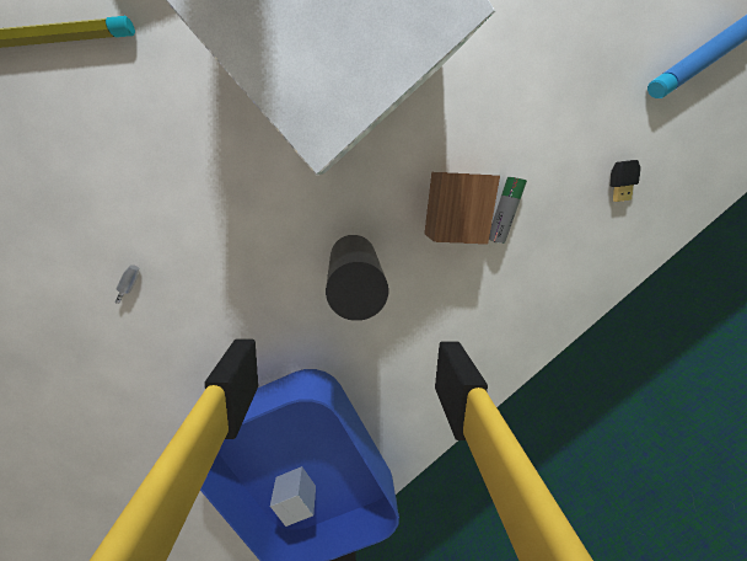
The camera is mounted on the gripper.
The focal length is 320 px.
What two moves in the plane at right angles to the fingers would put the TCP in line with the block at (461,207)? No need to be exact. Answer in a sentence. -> The in-plane displacement between the gripper axis and the block at (461,207) amounts to 8 centimeters right and 5 centimeters up.
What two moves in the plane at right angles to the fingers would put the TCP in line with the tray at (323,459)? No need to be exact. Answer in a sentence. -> The in-plane displacement between the gripper axis and the tray amounts to 3 centimeters left and 20 centimeters down.
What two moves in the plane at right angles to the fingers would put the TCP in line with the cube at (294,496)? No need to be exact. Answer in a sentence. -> The in-plane displacement between the gripper axis and the cube at (294,496) amounts to 5 centimeters left and 21 centimeters down.
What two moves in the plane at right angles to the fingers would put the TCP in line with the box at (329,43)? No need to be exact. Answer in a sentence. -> The in-plane displacement between the gripper axis and the box at (329,43) amounts to 1 centimeter left and 13 centimeters up.
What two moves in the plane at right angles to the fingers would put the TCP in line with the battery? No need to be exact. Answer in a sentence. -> The in-plane displacement between the gripper axis and the battery amounts to 12 centimeters right and 5 centimeters up.
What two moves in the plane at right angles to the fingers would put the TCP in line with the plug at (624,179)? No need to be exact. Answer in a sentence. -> The in-plane displacement between the gripper axis and the plug at (624,179) amounts to 21 centimeters right and 7 centimeters up.
